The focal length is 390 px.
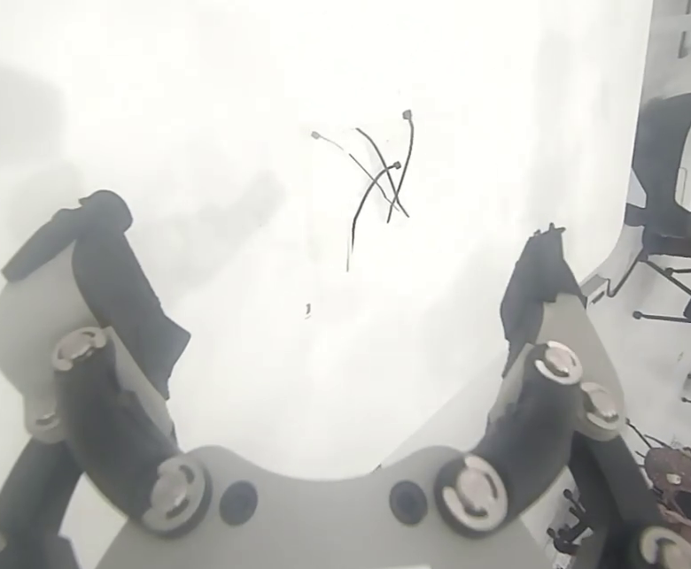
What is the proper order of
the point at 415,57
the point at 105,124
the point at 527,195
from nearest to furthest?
the point at 105,124 < the point at 415,57 < the point at 527,195

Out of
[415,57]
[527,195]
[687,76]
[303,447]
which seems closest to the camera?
[415,57]

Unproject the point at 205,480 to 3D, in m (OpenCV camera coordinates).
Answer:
(-0.021, 0.029, 0.065)

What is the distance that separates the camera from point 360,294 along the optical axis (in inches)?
12.39

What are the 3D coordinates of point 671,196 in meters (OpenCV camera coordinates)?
(1.560, -0.441, 1.906)

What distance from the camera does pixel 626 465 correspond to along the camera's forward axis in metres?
0.085

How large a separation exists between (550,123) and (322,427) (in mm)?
364

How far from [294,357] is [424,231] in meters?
0.148

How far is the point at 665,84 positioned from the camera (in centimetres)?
199.9

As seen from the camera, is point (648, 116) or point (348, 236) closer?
point (348, 236)

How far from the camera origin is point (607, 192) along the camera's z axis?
0.523 metres

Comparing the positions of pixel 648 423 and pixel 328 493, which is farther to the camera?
pixel 648 423

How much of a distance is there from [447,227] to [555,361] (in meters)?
0.277

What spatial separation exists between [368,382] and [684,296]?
3.999 meters

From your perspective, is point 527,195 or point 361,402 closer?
point 361,402

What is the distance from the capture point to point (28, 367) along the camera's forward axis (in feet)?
0.267

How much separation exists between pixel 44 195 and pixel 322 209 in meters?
0.153

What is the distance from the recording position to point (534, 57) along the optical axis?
0.337 meters

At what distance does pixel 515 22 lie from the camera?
0.305 metres

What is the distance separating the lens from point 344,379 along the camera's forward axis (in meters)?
0.340

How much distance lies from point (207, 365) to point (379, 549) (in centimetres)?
21.7

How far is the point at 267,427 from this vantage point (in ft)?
1.014

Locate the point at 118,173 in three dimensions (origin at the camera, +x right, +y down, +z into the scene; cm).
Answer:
(-11.2, -5.6, 18.4)
